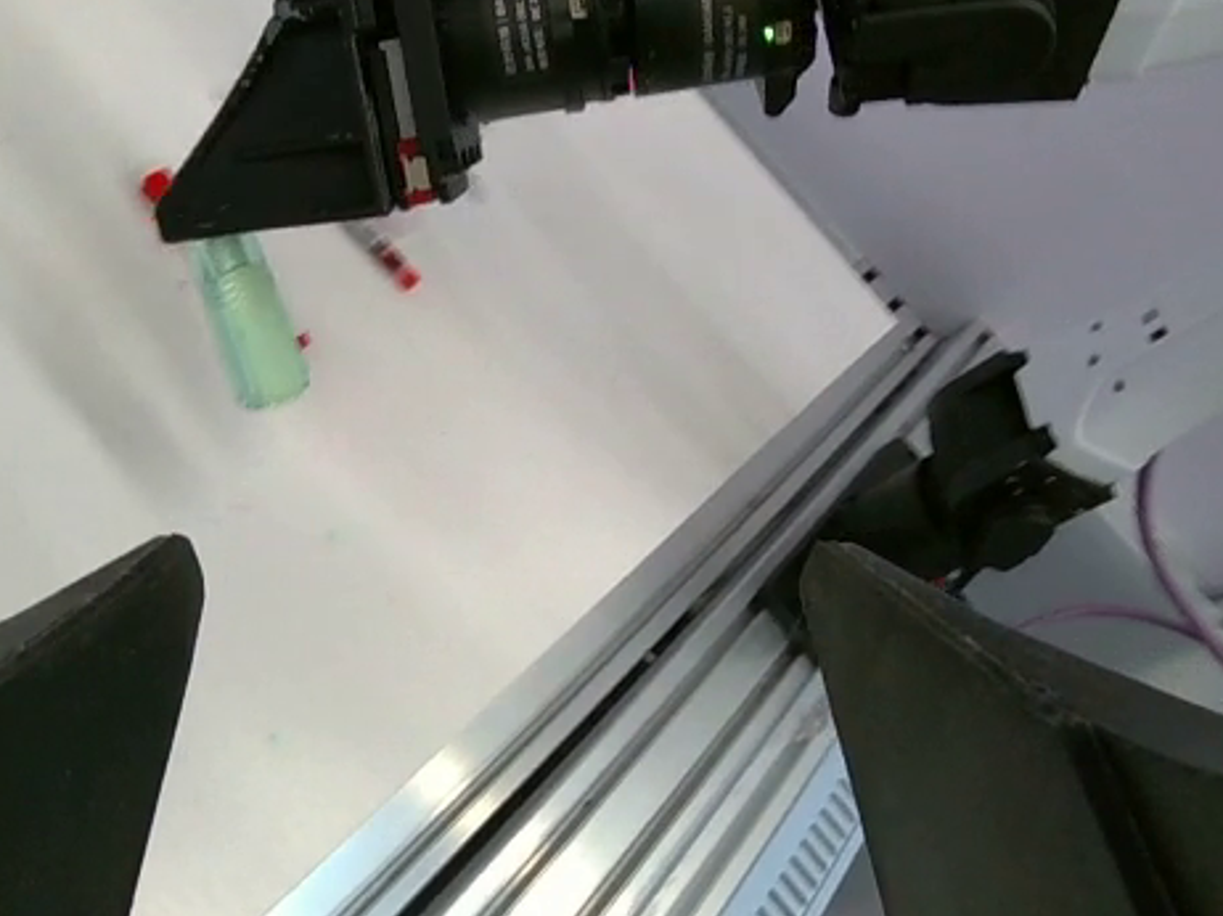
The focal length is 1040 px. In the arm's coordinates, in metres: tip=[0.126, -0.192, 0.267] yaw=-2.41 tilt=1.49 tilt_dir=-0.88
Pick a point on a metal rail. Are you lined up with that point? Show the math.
Metal rail: at (734, 668)
Spot straight below the gripper: (128, 896)
Error right in the picture ~ 0.265 m
Error up in the picture ~ 0.135 m
Picture right, in the arm's axes = (cos(yaw), sin(yaw)) = (cos(-2.41), sin(-2.41)) = (-0.744, -0.668)
Picture up, in the arm's axes = (-sin(yaw), cos(yaw)) = (0.668, -0.744)
Move = error right * picture right + error up * picture up = 0.265 * (-0.744, -0.668) + 0.135 * (0.668, -0.744) = (-0.107, -0.277) m
New position = tip + move = (0.126, -0.192) + (-0.107, -0.277) = (0.019, -0.469) m
Length of the move = sqrt((-0.107)**2 + (-0.277)**2) = 0.297 m
Lined up (within 0.02 m)? 0.297 >= 0.02, so no
